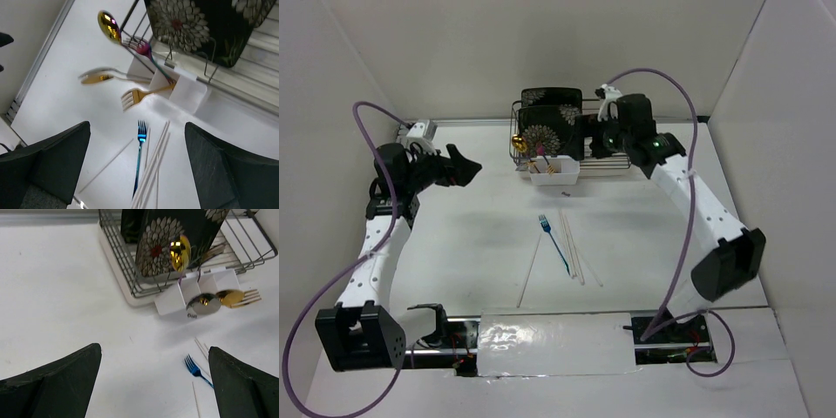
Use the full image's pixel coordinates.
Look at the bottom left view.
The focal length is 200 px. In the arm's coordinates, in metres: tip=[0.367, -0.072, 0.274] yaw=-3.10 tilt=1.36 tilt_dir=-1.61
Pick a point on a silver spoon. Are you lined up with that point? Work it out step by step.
Silver spoon: at (203, 303)
Going straight down, the gripper lands at: (108, 393)
Offset right in the image ≈ 0.092 m
Offset up in the image ≈ 0.102 m
Image right, in the arm's axes = (cos(yaw), sin(yaw)) = (cos(-3.10), sin(-3.10)) = (-0.999, -0.042)
Image up, in the arm's axes = (-sin(yaw), cos(yaw)) = (0.042, -0.999)
Move = offset right × image right + offset up × image up = 0.092 × (-0.999, -0.042) + 0.102 × (0.042, -0.999) = (-0.088, -0.106) m
New position = tip + move = (0.367, -0.072) + (-0.088, -0.106) = (0.279, -0.178) m
Distance to move = √((-0.088)² + (-0.106)²) = 0.138 m
Lined up (within 0.02 m)? 0.138 ≥ 0.02, so no
